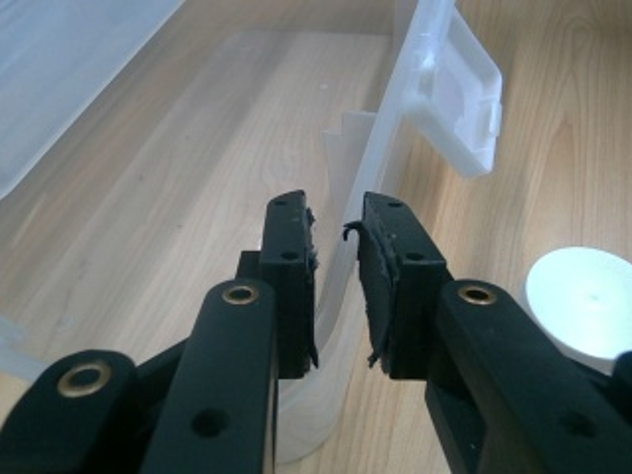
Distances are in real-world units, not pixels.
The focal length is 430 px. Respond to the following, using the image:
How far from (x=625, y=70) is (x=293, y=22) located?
0.812ft

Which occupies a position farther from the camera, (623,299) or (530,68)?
(530,68)

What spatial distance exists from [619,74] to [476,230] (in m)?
0.162

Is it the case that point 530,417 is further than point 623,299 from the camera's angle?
No

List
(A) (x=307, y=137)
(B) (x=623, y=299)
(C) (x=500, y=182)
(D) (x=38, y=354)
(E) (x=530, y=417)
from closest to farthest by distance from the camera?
(E) (x=530, y=417) < (B) (x=623, y=299) < (D) (x=38, y=354) < (C) (x=500, y=182) < (A) (x=307, y=137)

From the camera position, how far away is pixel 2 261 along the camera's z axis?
0.802 feet

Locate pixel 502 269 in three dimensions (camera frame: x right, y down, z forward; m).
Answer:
(0.090, 0.016, 0.209)

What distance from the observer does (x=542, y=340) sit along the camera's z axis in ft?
0.210

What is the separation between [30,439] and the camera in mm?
50

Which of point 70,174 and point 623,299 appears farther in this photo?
point 70,174

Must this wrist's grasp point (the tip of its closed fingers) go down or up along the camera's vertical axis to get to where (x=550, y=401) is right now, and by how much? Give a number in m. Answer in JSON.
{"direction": "down", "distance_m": 0.018}

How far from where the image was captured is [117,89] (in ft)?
1.098

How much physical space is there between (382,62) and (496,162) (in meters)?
0.124

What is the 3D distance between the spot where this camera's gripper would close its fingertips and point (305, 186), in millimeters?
145

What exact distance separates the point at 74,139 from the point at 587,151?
0.335 metres

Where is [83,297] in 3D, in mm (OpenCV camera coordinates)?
(-124, 32, 224)

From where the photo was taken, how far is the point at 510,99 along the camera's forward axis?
278 millimetres

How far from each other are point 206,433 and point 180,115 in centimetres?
29.0

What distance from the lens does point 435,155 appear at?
10.11 inches

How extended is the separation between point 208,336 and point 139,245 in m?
0.195

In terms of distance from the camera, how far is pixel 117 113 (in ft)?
1.036

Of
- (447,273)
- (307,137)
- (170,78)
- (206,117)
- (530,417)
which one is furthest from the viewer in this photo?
(170,78)

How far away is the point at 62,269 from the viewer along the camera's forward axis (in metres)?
0.237

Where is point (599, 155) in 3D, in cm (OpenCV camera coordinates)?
(15.9, -4.6, 24.3)

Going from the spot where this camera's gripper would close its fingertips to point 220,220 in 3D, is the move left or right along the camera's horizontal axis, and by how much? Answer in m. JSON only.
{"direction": "left", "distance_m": 0.062}

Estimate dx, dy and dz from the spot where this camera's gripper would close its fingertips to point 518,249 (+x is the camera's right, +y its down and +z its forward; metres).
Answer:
(0.093, 0.004, 0.102)

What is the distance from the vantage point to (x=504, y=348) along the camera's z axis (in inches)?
2.45
